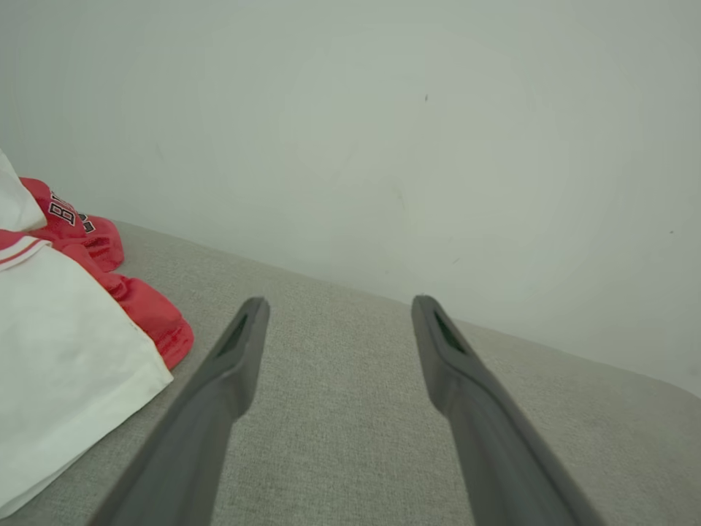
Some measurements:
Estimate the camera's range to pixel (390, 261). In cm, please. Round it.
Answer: approximately 71 centimetres
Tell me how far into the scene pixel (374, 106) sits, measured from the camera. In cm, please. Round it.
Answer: approximately 58 centimetres
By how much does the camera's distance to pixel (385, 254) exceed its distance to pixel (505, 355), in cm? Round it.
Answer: approximately 27 centimetres
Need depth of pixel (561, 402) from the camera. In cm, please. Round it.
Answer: approximately 37 centimetres
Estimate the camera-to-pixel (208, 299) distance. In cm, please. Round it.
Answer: approximately 32 centimetres
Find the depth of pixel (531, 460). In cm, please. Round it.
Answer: approximately 6 centimetres
